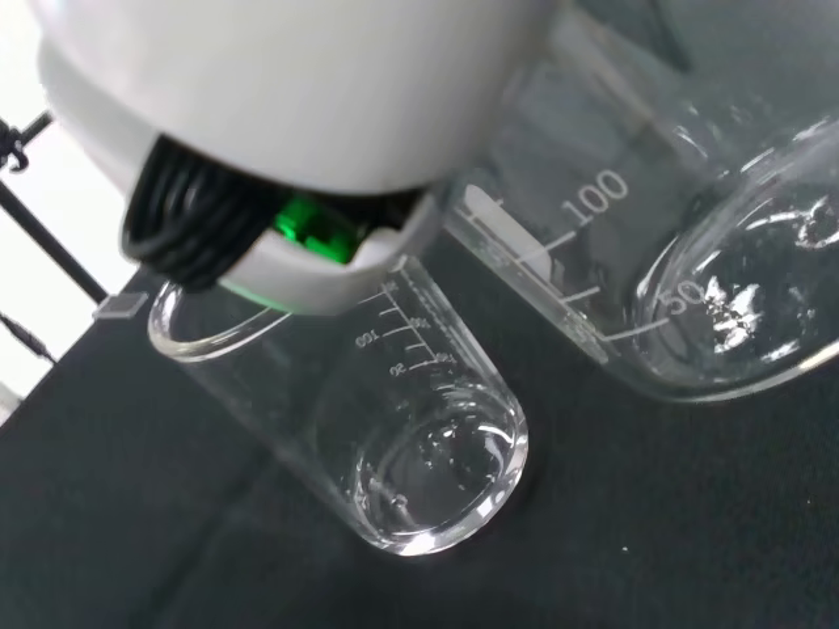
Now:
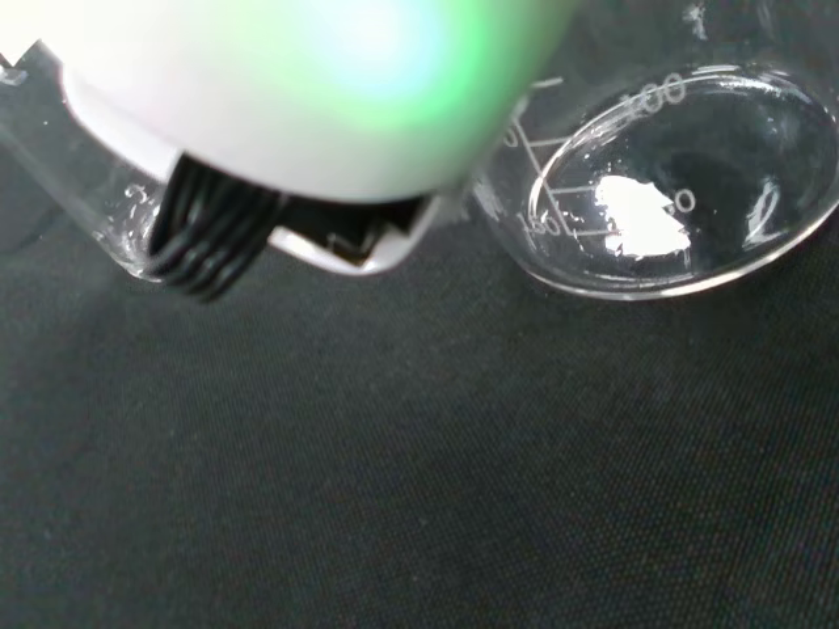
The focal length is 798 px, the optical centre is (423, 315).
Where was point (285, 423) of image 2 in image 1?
out of view
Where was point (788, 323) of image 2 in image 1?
out of view
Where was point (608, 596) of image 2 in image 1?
out of view
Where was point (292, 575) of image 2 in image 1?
out of view
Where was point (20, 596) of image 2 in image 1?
out of view
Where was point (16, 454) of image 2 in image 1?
out of view
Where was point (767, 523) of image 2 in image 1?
out of view
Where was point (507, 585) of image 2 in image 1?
out of view
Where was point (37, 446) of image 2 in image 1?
out of view
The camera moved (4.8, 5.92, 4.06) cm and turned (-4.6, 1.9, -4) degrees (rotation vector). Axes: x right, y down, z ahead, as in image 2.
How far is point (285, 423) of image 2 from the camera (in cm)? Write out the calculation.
In image 1: out of view, so can't triangulate
Estimated depth ≈ 14.6 cm
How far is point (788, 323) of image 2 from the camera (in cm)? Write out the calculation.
In image 1: out of view, so can't triangulate
Estimated depth ≈ 11.3 cm
